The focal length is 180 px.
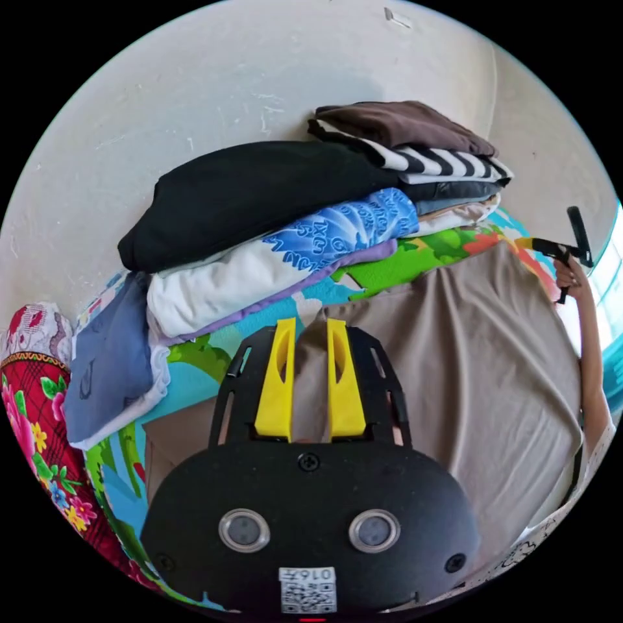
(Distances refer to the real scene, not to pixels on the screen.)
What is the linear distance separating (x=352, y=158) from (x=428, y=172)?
0.481 ft

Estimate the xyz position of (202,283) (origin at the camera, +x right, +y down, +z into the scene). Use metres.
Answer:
(-0.144, -0.044, 0.206)

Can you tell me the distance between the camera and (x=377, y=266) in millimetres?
326

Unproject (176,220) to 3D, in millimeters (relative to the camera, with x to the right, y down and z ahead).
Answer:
(-176, -124, 173)

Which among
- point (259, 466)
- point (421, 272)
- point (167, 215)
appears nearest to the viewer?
point (259, 466)

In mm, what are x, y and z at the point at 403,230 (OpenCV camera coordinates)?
(140, -137, 244)

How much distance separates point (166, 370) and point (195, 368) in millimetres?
61

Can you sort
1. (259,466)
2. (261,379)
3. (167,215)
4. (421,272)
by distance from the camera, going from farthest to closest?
(421,272), (167,215), (261,379), (259,466)

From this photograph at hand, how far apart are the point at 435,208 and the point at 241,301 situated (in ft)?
1.480

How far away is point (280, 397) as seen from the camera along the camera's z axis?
0.070 meters

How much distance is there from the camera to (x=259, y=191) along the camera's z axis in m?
0.190

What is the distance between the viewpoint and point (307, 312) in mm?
293

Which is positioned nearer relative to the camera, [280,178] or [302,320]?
[280,178]

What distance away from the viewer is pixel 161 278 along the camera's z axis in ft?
0.644

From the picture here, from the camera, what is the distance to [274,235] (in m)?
0.212

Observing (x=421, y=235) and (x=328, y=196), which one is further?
(x=421, y=235)

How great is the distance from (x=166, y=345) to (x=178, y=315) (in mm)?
111

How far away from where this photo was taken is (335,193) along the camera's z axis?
20.8 cm

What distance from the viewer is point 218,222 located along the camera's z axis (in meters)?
0.185

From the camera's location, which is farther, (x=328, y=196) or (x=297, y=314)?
(x=297, y=314)

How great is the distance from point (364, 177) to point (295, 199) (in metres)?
0.107

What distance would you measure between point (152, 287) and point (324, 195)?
26.3 centimetres

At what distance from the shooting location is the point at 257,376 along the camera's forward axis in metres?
0.079
